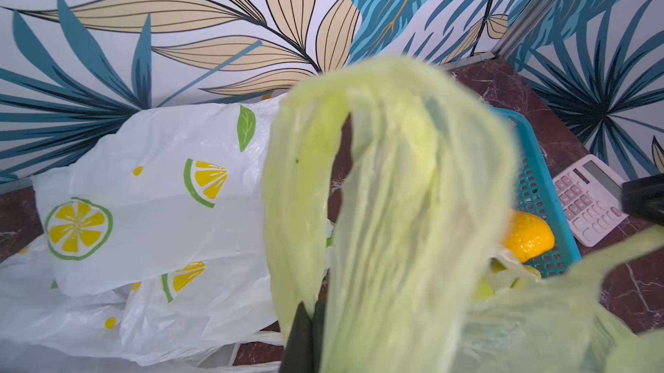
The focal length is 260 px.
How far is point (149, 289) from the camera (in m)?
0.29
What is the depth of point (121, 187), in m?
0.29
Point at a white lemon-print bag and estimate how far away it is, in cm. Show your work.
Location: (157, 198)
Edges: (148, 109), (184, 260)
Span in the image = √((184 - 148)² + (260 - 109)²) = 155 px
Physical span ≈ 16.7 cm
Distance = focal length · physical span / span in the image = 260 · 16.7 / 155 = 28.0 cm
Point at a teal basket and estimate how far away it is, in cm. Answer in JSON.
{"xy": [538, 200], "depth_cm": 41.1}
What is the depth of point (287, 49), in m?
0.45
